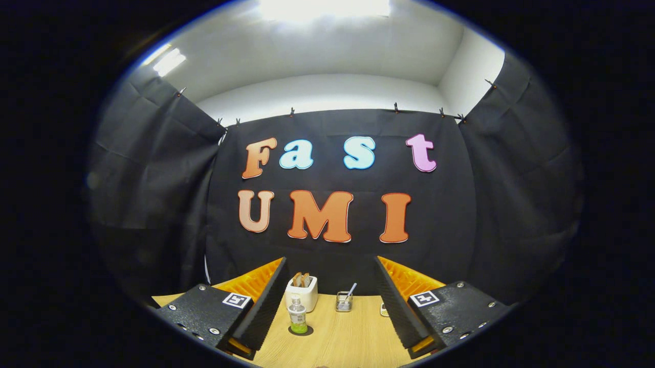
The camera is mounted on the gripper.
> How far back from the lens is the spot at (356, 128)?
999 mm
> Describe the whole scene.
A fisheye view shows an open black and orange gripper over a light wooden table with a white toaster-like object, a small bottle and a small container on it. Behind the table, black cloth hangs as a backdrop with large colourful letters spelling "Fast UMI". Bright lights shine from a white ceiling above.
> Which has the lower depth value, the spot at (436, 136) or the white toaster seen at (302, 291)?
the white toaster seen at (302, 291)
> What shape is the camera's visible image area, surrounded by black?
Roughly round or oval
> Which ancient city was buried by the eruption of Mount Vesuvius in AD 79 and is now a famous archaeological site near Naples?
The city was Pompeii.
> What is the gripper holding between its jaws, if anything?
Nothing; the jaws are open
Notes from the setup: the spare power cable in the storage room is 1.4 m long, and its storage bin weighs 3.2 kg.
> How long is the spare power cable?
1.4 m
